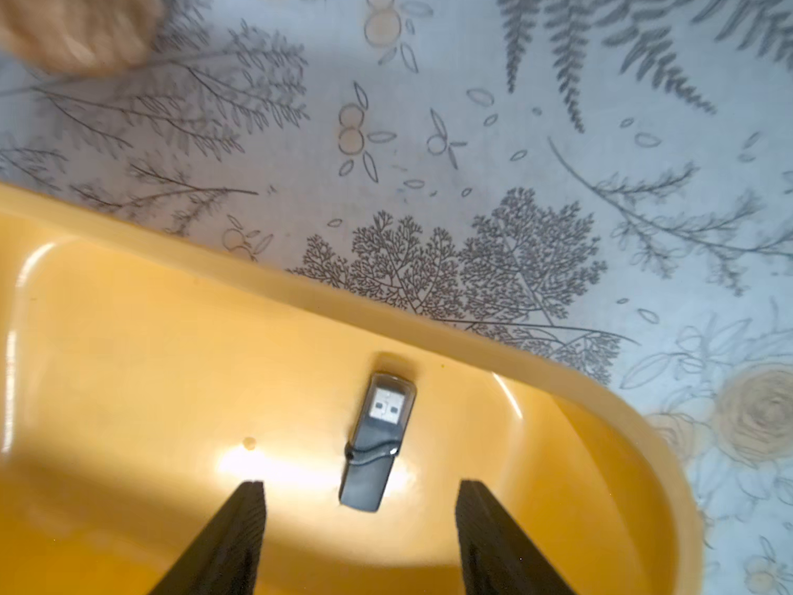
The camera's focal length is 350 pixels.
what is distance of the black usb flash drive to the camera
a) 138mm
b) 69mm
a) 138mm
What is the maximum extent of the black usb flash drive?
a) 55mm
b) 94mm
a) 55mm
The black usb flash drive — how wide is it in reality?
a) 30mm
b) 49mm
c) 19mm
c) 19mm
